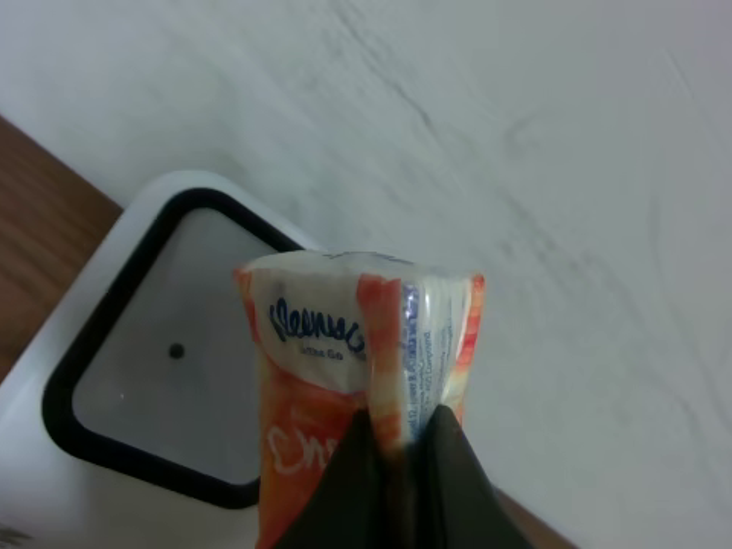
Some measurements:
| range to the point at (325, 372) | 3.7 in |
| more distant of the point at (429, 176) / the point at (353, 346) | the point at (429, 176) |
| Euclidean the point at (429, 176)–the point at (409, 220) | 0.9 in |
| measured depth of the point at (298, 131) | 7.4 in |
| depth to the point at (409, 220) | 8.0 in |
